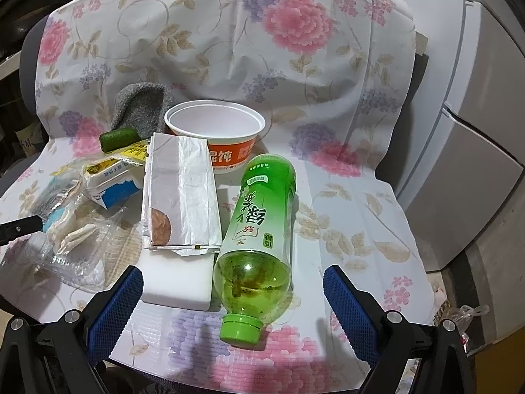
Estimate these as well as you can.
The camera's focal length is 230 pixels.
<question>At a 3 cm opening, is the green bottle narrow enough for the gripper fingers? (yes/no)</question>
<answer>No</answer>
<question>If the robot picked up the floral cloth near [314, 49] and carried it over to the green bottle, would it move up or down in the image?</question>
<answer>Down</answer>
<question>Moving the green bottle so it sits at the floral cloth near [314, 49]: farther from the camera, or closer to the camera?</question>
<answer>Farther</answer>
